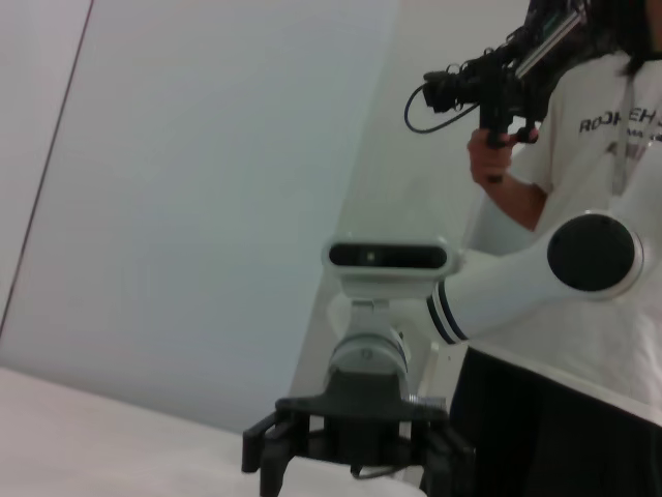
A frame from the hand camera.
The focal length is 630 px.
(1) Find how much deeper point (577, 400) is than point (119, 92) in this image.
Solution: by 15.7 cm
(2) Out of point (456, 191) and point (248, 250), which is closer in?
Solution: Point (248, 250), by the look of it.
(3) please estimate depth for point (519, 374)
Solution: It's 104.0 cm away.
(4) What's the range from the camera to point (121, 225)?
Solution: About 81.7 cm.
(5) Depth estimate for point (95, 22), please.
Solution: 80.2 cm or so.
